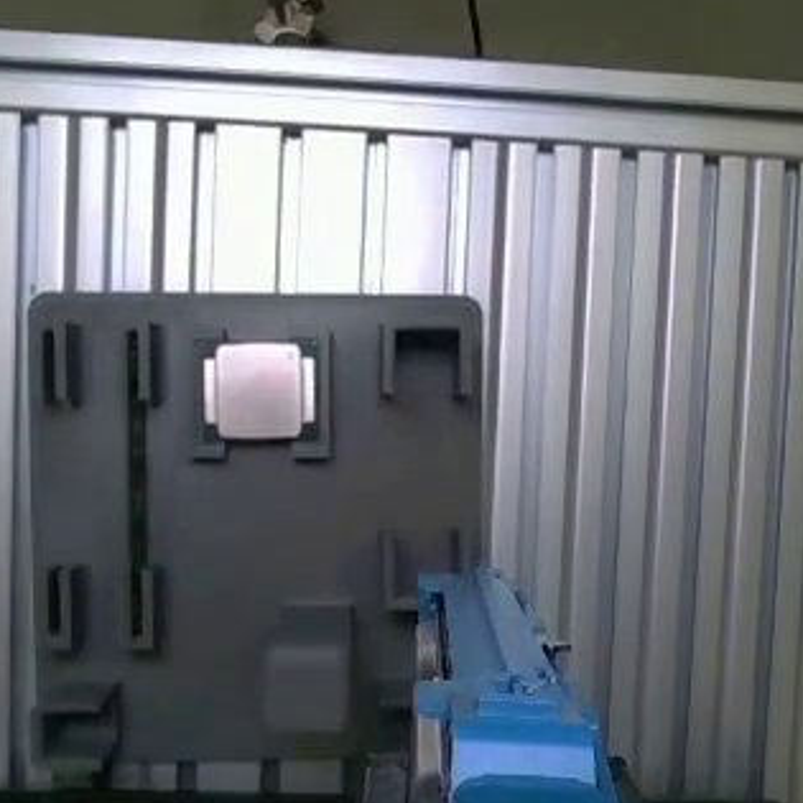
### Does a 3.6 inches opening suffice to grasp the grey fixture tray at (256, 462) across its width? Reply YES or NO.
NO.

